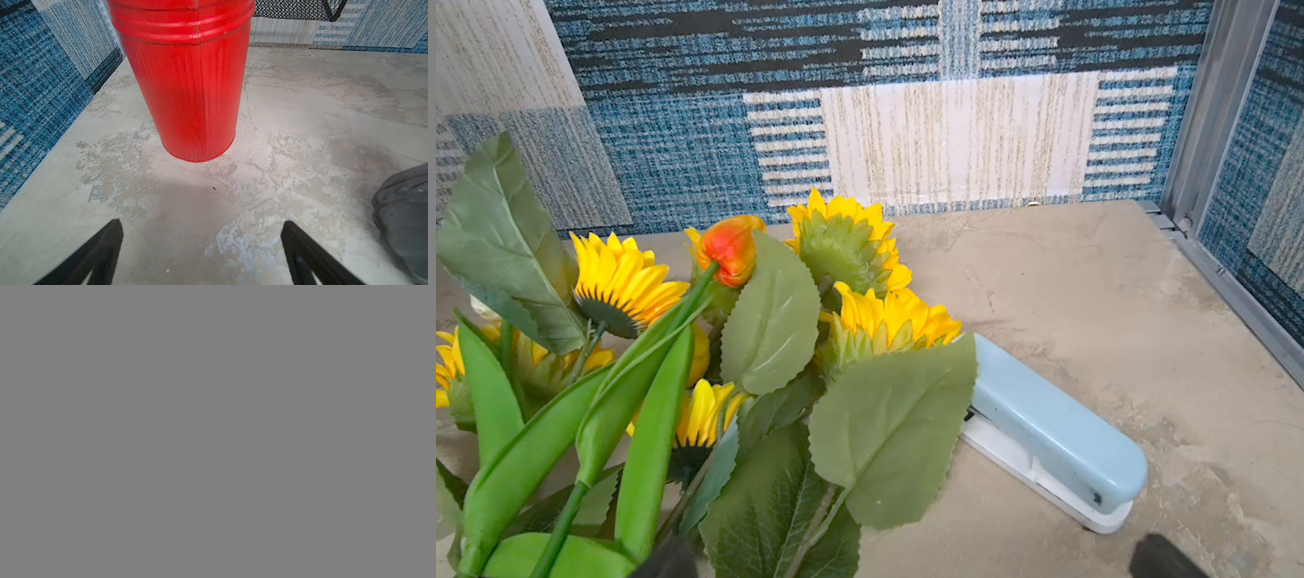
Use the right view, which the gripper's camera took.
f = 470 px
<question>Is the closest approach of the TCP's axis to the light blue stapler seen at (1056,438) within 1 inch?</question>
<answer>No</answer>
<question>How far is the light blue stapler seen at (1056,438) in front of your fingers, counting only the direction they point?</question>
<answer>The light blue stapler seen at (1056,438): 10.1 centimeters.</answer>
